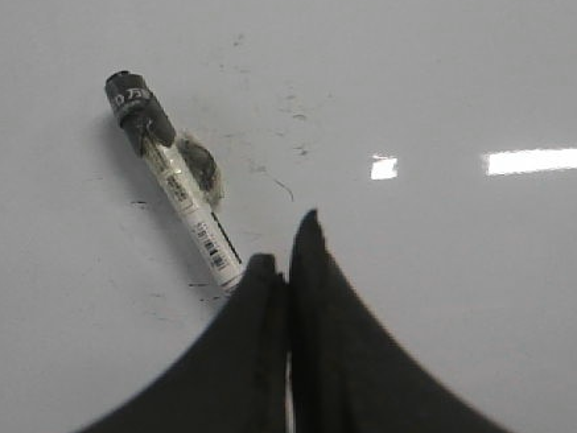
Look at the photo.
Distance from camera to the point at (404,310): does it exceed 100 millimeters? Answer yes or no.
yes
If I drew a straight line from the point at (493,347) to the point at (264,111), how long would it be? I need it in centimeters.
approximately 16.1 centimeters
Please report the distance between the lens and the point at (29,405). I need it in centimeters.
approximately 33.4 centimeters
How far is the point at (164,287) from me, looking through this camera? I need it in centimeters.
approximately 33.3 centimeters
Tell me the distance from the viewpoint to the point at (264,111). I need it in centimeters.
approximately 33.1 centimeters
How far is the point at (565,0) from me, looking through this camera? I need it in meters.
approximately 0.320 meters
